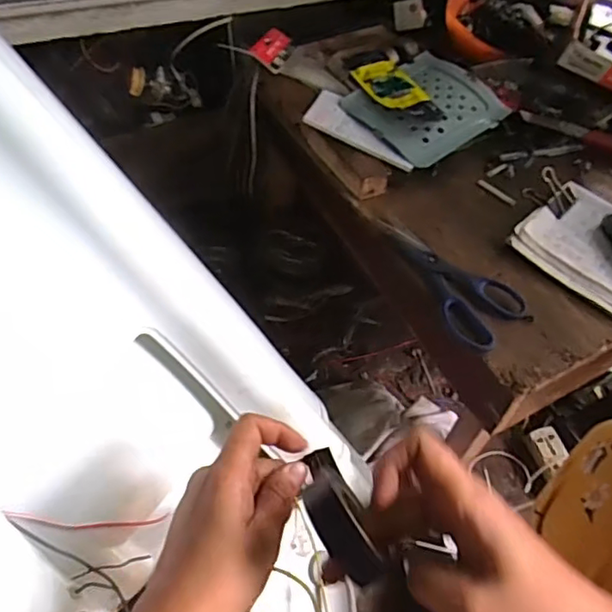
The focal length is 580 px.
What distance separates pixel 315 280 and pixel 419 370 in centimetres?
23.5

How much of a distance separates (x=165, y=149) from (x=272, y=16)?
275 millimetres

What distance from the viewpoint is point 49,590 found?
36.0 centimetres

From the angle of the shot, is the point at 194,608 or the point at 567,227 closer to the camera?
the point at 194,608

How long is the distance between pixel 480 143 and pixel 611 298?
268 millimetres

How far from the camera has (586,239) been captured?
69.5cm

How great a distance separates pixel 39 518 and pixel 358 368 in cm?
64.6

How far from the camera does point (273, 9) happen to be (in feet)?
2.89

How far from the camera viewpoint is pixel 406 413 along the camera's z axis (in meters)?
0.85

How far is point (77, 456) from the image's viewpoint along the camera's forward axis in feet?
1.31

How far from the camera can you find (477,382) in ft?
2.02

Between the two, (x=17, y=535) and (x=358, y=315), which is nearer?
(x=17, y=535)

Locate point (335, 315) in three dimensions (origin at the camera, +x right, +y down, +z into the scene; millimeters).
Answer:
(51, 16, 1010)

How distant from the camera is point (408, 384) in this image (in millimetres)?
952

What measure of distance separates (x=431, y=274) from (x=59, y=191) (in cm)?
39.7

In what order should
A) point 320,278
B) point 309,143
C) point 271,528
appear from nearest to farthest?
point 271,528
point 309,143
point 320,278

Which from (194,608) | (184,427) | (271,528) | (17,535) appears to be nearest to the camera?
(194,608)

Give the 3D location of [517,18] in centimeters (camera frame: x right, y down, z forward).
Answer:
(30.0, -40.7, 82.8)

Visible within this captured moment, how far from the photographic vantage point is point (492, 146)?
78.0cm

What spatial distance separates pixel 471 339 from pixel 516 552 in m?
0.35

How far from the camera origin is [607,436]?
416 mm

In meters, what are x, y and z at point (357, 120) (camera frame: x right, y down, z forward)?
(0.066, -0.238, 0.752)

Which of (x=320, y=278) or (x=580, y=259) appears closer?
(x=580, y=259)
